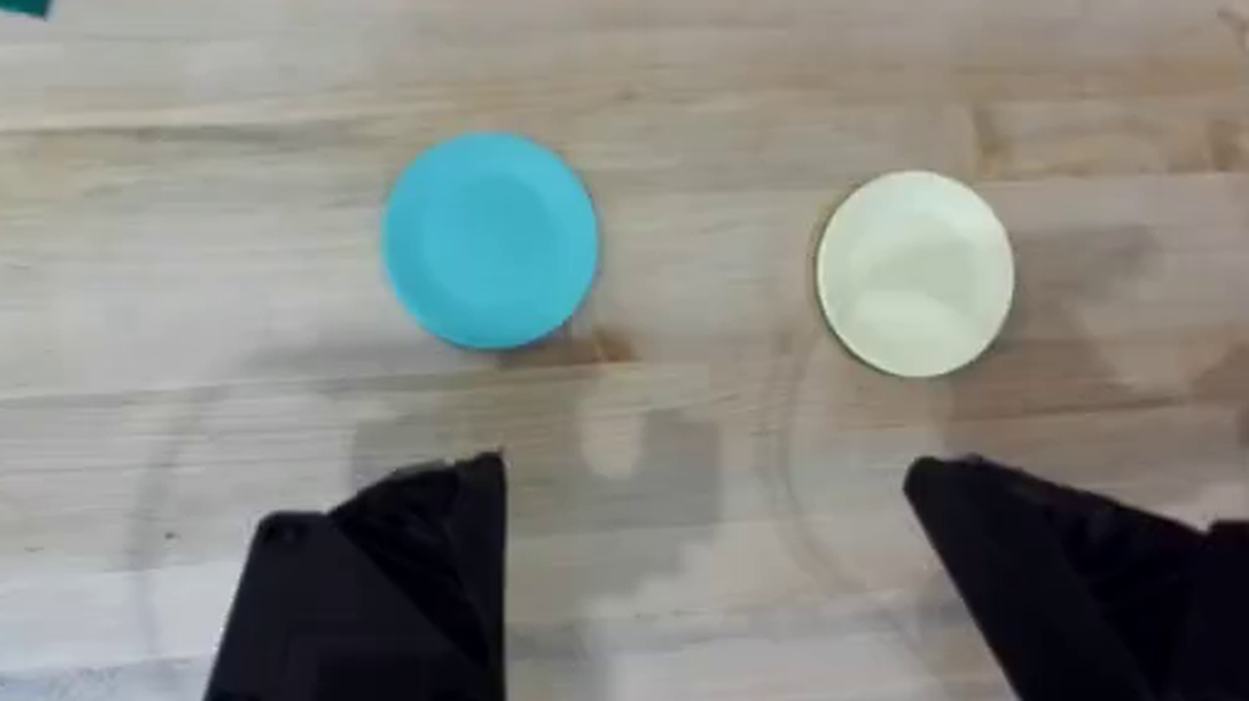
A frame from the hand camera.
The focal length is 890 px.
Prompt: Let me know whether the pale yellow plate @ [915, 272] exceeds 7 centimeters in width. Return a boolean.
Response: true

Prompt: Estimate how far from the lens the pale yellow plate @ [915, 272] is.
Response: 50 centimeters

Prompt: I'd like the distance from the camera to the turquoise plate @ [492, 240].
Response: 47 centimeters

Prompt: distance from the pale yellow plate @ [915, 272] to the turquoise plate @ [492, 240]?
Response: 24 centimeters

